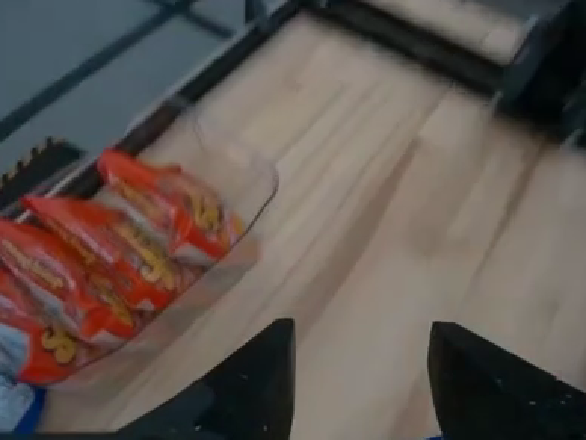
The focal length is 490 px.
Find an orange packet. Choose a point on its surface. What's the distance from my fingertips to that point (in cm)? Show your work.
Where the fingertips would meet: at (369, 345), depth ≈ 11.0 cm
Orange packet: at (70, 288), depth ≈ 34.9 cm
Ahead = object depth − fingertip depth = 34.9 − 11.0 = 23.9 cm
Right of the fingertips ≈ -19.2 cm
Down from the fingertips ≈ 0.1 cm
Distance = √(ahead² + right² + down²) = √(23.9² + (-19.2)² + 0.1²) = 30.7 cm
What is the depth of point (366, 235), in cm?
53.5
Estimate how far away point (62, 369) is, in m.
0.353
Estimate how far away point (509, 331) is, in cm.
49.6
